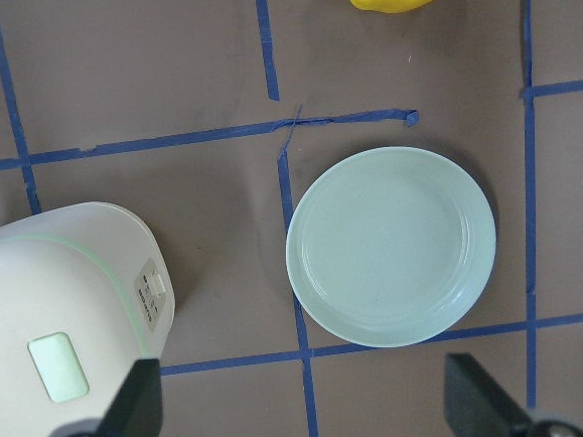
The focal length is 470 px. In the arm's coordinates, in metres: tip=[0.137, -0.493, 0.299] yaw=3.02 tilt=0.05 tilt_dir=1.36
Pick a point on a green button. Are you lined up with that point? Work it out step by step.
Green button: pixel (53, 353)
Spot straight below the gripper: (279, 212)
Error right in the image ≈ -0.144 m
Error up in the image ≈ -0.054 m
Image right, in the arm's axes = (cos(yaw), sin(yaw)) = (cos(3.02), sin(3.02)) = (-0.993, 0.121)
Image up, in the arm's axes = (-sin(yaw), cos(yaw)) = (-0.121, -0.993)
Move = error right × image right + error up × image up = -0.144 × (-0.993, 0.121) + (-0.054) × (-0.121, -0.993) = (0.150, 0.036) m
Goal = tip + move = (0.137, -0.493) + (0.150, 0.036) = (0.287, -0.457) m
Distance to move = √(0.150² + 0.036²) = 0.154 m
Lined up (within 0.02 m)? 0.154 ≥ 0.02, so no
